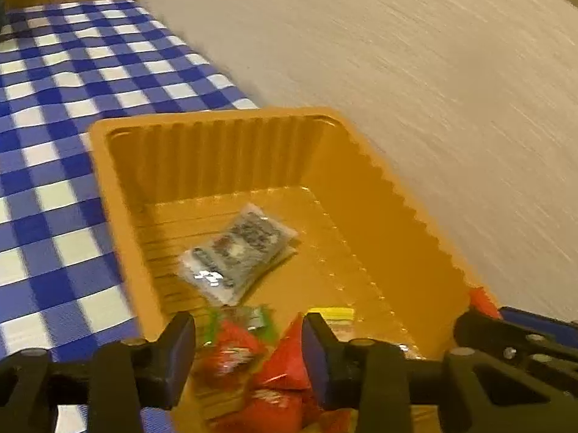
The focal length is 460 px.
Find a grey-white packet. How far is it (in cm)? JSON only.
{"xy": [239, 250], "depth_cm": 30.5}
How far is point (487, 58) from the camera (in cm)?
27.9
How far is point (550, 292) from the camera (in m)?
0.28
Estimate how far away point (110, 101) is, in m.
0.44
